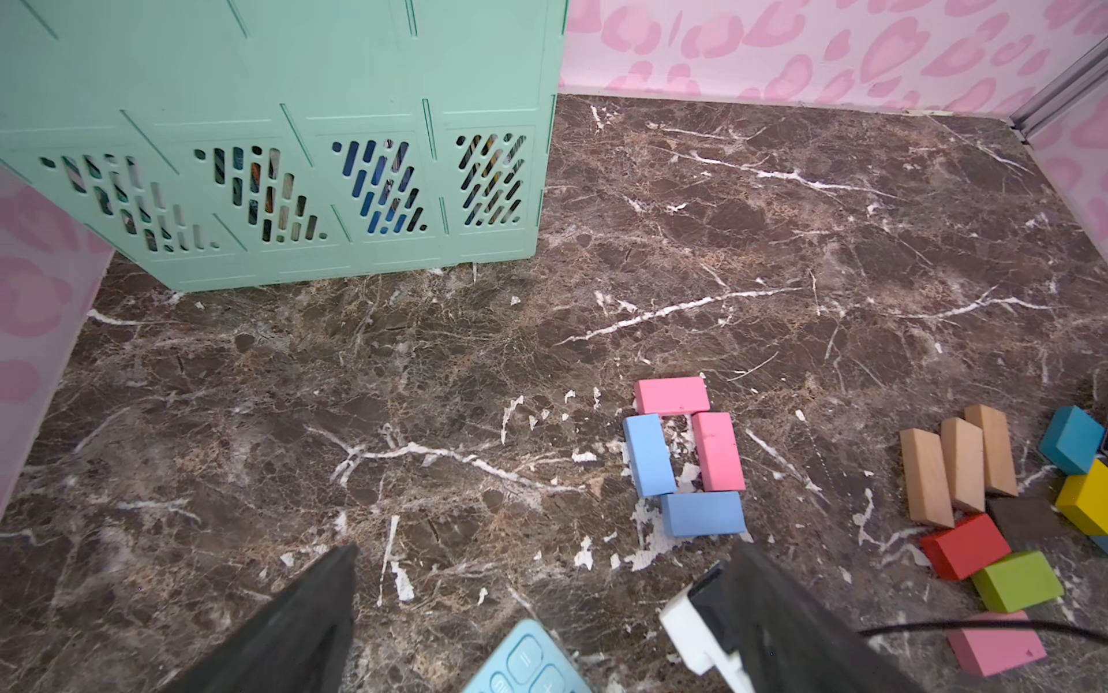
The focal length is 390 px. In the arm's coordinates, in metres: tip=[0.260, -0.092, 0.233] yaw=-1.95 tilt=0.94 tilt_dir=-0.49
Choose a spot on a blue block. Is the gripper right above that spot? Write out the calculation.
Blue block: at (698, 513)
Going straight down, the gripper lands at: (498, 555)
Offset right in the picture ≈ 0.153 m
Offset up in the picture ≈ 0.026 m
Picture right, in the arm's axes = (cos(yaw), sin(yaw)) = (cos(-1.95), sin(-1.95)) = (-0.370, -0.929)
Picture up, in the arm's axes = (-sin(yaw), cos(yaw)) = (0.929, -0.370)
Move = offset right * picture right + offset up * picture up = 0.153 * (-0.370, -0.929) + 0.026 * (0.929, -0.370) = (-0.032, -0.152) m
Target = tip + move = (0.260, -0.092) + (-0.032, -0.152) = (0.228, -0.244) m
Length of the move = sqrt((-0.032)^2 + (-0.152)^2) = 0.155 m
Lined up (within 0.02 m)? 0.155 >= 0.02, so no
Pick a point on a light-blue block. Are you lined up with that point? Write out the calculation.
Light-blue block: at (648, 453)
Going straight down, the gripper lands at: (498, 555)
Offset right in the picture ≈ 0.118 m
Offset up in the picture ≈ 0.069 m
Picture right, in the arm's axes = (cos(yaw), sin(yaw)) = (cos(-1.95), sin(-1.95)) = (-0.370, -0.929)
Picture up, in the arm's axes = (-sin(yaw), cos(yaw)) = (0.929, -0.370)
Move = offset right * picture right + offset up * picture up = 0.118 * (-0.370, -0.929) + 0.069 * (0.929, -0.370) = (0.020, -0.135) m
Target = tip + move = (0.260, -0.092) + (0.020, -0.135) = (0.280, -0.227) m
Length of the move = sqrt(0.020^2 + (-0.135)^2) = 0.136 m
Lined up (within 0.02 m)? 0.136 >= 0.02, so no
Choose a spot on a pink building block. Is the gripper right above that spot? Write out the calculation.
Pink building block: at (990, 653)
Going straight down, the gripper lands at: (498, 555)
Offset right in the picture ≈ 0.364 m
Offset up in the picture ≈ -0.064 m
Picture right, in the arm's axes = (cos(yaw), sin(yaw)) = (cos(-1.95), sin(-1.95)) = (-0.370, -0.929)
Picture up, in the arm's axes = (-sin(yaw), cos(yaw)) = (0.929, -0.370)
Move = offset right * picture right + offset up * picture up = 0.364 * (-0.370, -0.929) + (-0.064) * (0.929, -0.370) = (-0.194, -0.314) m
Target = tip + move = (0.260, -0.092) + (-0.194, -0.314) = (0.066, -0.406) m
Length of the move = sqrt((-0.194)^2 + (-0.314)^2) = 0.369 m
Lined up (within 0.02 m)? 0.369 >= 0.02, so no
